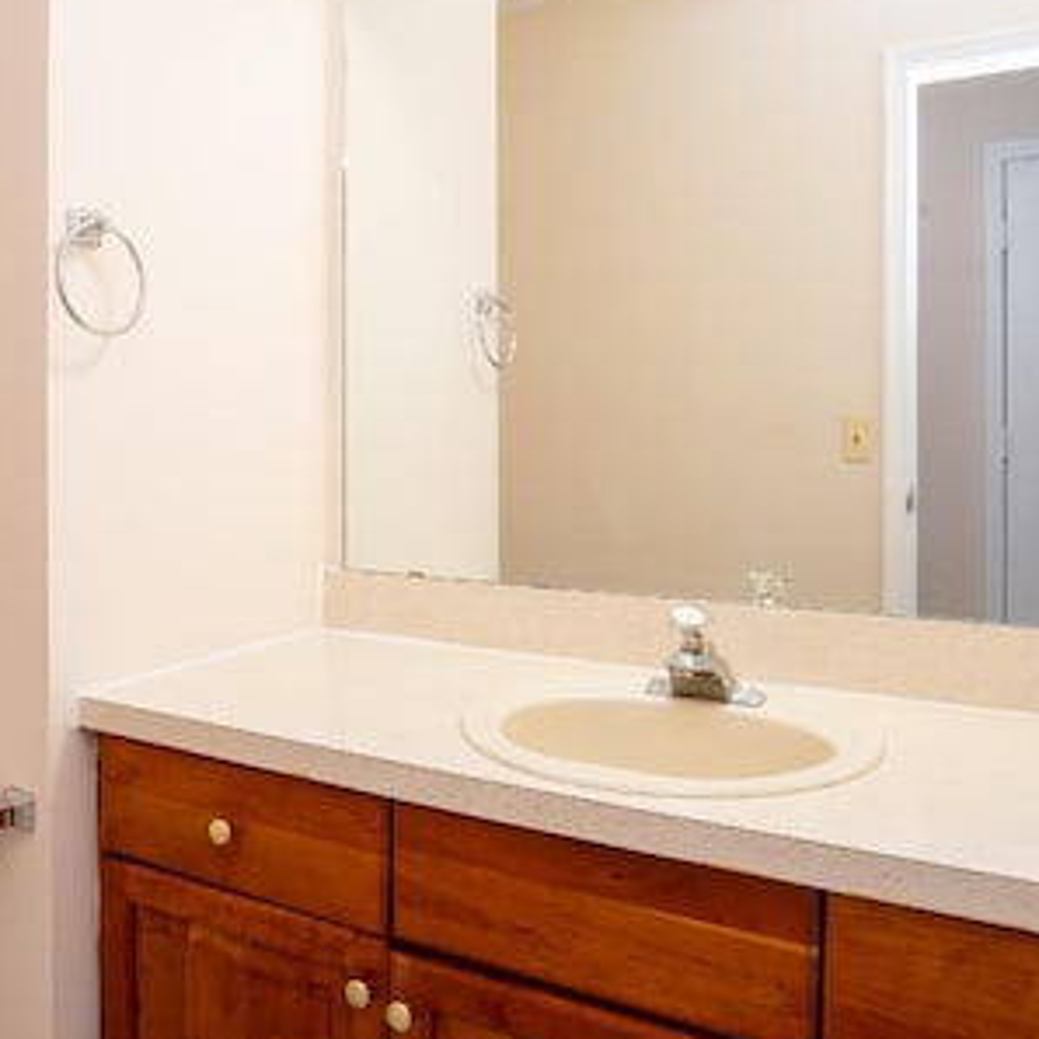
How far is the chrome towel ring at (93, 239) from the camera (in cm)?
141.5
